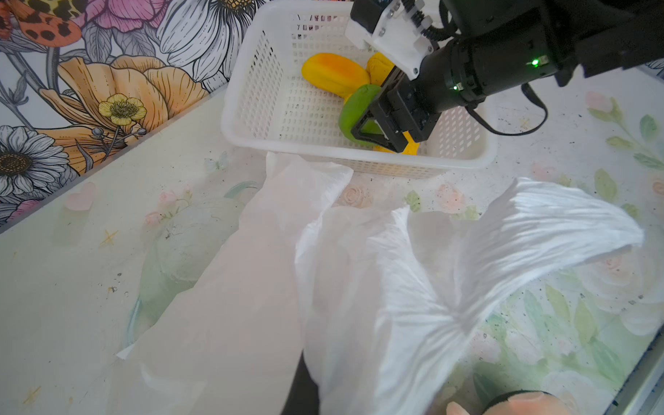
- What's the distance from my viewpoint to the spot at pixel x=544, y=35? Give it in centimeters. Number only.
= 17.3
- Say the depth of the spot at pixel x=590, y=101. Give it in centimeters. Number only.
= 44.9
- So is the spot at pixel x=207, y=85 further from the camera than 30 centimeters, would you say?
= yes
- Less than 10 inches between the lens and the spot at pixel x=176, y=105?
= no
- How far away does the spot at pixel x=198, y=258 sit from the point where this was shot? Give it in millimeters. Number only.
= 363
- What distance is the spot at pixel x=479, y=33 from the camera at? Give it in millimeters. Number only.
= 186
